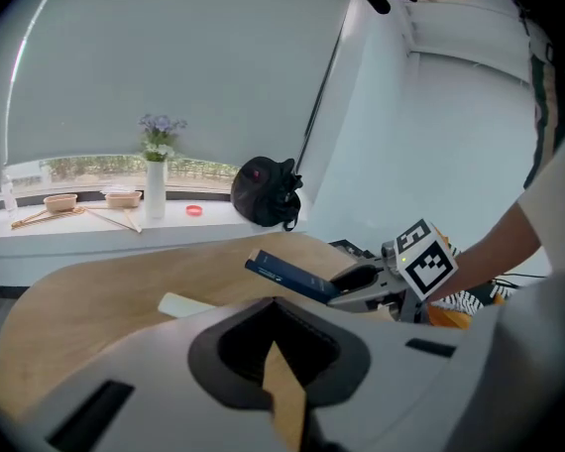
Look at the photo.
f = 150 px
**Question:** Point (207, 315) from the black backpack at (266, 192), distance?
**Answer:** My estimate is 25.4 inches.

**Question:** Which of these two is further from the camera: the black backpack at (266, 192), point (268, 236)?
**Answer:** The more distant is the black backpack at (266, 192).

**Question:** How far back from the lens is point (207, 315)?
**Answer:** 2.8 inches from the camera.

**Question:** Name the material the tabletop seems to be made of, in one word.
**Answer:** Wood

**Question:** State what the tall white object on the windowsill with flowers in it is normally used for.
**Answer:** Holding and displaying flowers

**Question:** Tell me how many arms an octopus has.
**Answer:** An octopus has eight arms.

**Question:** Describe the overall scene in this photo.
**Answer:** A room with pale walls has a table near a wide window with a blind pulled most of the way down. Flowers in a vase, food containers, chopsticks and a dark bag sit along the windowsill. On the right, a person's arm is by a gripper with black-and-white square markers, which is holding a dark blue object over the table.

